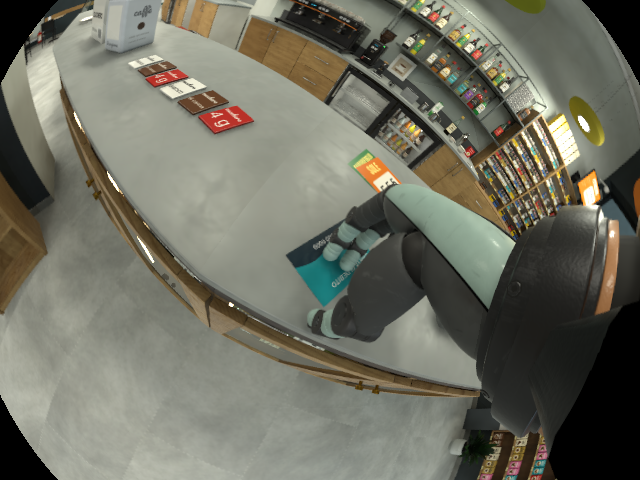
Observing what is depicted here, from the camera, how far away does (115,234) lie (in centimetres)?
89.9

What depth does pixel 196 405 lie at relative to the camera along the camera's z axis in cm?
76.6

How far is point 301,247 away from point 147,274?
4.088ft

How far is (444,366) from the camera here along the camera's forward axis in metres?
0.208

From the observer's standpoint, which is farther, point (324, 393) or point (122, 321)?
point (324, 393)

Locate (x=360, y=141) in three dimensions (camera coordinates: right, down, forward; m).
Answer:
(0.069, -0.167, 0.333)

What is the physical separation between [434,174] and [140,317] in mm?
2817

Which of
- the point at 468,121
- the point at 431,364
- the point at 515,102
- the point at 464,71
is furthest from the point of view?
the point at 468,121

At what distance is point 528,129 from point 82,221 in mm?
4360

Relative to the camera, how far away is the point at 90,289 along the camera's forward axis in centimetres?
69.5

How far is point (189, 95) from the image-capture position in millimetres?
201

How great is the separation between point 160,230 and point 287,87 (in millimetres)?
330

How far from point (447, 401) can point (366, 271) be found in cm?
259.2

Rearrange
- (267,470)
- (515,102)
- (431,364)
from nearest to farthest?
(431,364)
(267,470)
(515,102)

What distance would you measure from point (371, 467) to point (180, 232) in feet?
6.494

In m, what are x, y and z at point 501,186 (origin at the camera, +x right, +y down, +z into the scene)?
(2.547, -0.751, 2.182)

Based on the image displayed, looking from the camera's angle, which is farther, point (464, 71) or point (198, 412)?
point (464, 71)

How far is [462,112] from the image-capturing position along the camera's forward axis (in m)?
1.842

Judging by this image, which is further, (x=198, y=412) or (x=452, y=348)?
(x=198, y=412)

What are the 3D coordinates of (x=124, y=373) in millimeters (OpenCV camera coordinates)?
(-1038, 709, 632)

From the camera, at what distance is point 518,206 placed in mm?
2031

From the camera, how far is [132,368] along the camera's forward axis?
26.54 inches

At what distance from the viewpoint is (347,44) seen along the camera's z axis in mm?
1553
